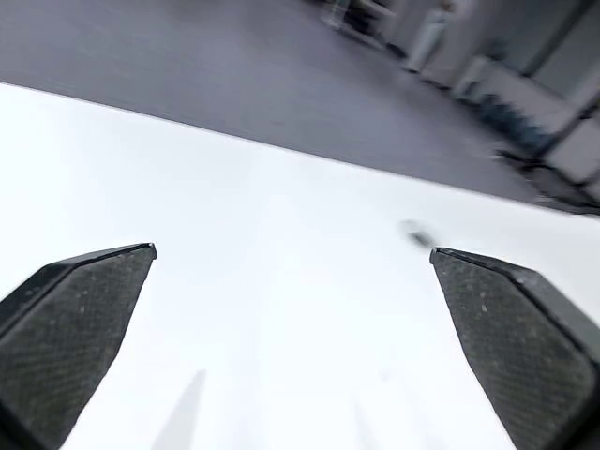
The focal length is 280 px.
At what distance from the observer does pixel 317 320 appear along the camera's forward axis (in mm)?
247

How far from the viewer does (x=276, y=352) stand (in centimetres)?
21.2

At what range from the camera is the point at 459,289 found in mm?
83

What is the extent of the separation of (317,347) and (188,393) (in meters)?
0.098

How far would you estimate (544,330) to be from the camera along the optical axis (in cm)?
5.5

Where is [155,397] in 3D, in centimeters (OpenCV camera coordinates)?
(-8.5, 9.1, 16.5)

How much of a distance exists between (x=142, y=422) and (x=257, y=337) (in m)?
0.084

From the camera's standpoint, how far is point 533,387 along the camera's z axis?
58 mm

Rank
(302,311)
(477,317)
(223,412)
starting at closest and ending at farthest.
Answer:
(477,317) → (223,412) → (302,311)

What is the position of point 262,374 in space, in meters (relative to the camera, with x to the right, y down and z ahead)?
(-0.027, 0.093, 0.197)

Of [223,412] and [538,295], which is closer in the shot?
[538,295]

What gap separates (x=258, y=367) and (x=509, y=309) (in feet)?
0.563

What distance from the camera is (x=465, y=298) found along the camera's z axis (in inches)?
3.18

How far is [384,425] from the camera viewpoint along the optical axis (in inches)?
7.83

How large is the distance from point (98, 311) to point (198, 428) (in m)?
0.127

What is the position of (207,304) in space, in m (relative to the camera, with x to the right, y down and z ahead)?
(-0.073, 0.049, 0.220)

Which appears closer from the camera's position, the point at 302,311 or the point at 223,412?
the point at 223,412

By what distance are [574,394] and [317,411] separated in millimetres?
173

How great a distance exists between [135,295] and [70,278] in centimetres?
2.8

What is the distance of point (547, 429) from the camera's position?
5.3 cm

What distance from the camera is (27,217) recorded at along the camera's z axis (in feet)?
0.691

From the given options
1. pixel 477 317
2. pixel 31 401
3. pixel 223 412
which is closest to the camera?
pixel 31 401

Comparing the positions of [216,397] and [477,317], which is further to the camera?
[216,397]
